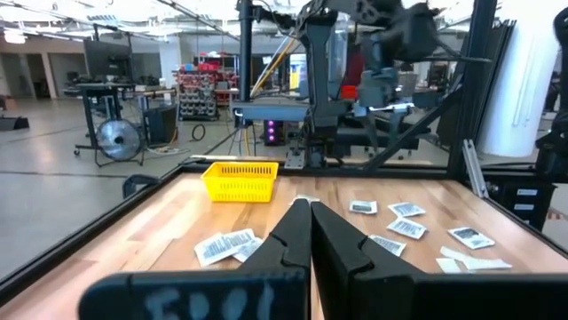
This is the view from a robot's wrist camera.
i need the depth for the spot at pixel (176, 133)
In this image, the depth of the spot at pixel (176, 133) is roughly 3.59 m.

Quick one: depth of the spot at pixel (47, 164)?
The estimated depth of the spot at pixel (47, 164) from the camera is 2.69 m.

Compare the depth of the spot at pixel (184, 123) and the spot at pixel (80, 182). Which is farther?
Of the spot at pixel (184, 123) and the spot at pixel (80, 182), the one sitting further away is the spot at pixel (184, 123).

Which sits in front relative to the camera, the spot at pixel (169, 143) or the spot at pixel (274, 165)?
Looking at the spot at pixel (169, 143) and the spot at pixel (274, 165), what sits nearer the lens is the spot at pixel (274, 165).

